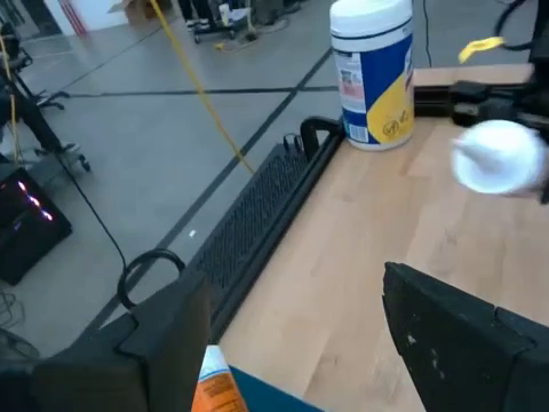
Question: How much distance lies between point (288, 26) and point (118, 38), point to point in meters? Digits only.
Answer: 3.01

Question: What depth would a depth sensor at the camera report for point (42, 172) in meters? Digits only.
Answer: 2.59

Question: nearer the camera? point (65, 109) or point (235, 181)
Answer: point (235, 181)

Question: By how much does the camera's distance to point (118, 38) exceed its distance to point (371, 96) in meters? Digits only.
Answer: 4.97

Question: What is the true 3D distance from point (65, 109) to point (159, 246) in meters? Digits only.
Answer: 2.97

